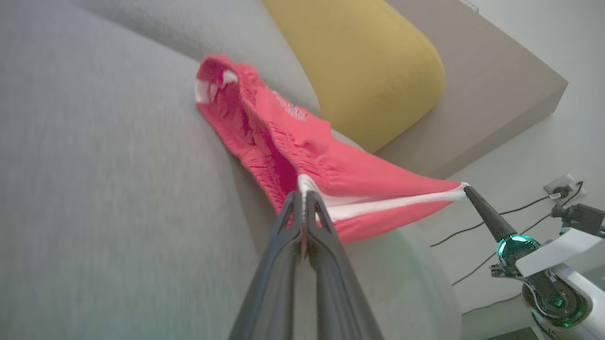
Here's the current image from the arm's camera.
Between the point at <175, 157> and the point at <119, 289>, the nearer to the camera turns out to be the point at <119, 289>.
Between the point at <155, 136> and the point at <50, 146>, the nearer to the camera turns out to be the point at <50, 146>.
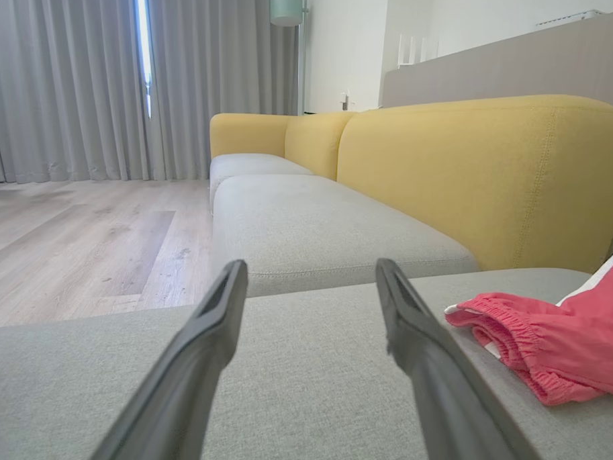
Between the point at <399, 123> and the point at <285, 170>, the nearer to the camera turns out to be the point at <399, 123>.
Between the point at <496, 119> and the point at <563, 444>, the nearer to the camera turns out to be the point at <563, 444>.
